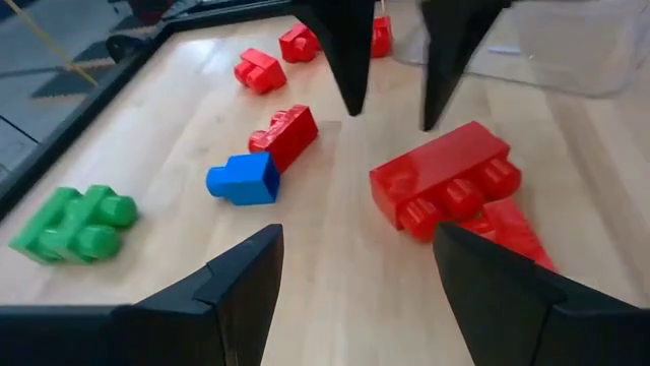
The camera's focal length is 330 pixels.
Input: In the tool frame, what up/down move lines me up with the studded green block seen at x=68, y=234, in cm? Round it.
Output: down by 7 cm
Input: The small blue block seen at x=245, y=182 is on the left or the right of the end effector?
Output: left
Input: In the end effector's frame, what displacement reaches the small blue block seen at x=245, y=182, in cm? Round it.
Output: left by 8 cm / down by 3 cm / forward by 15 cm
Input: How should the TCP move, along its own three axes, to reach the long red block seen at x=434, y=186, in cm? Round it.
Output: right by 6 cm / down by 2 cm / forward by 11 cm
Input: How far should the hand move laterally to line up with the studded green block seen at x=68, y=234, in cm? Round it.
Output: left by 22 cm
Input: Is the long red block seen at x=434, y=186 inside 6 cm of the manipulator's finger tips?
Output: no
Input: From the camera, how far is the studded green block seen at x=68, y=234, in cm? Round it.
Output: approximately 27 cm
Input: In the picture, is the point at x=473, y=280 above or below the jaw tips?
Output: below
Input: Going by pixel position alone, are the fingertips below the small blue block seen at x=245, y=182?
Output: yes
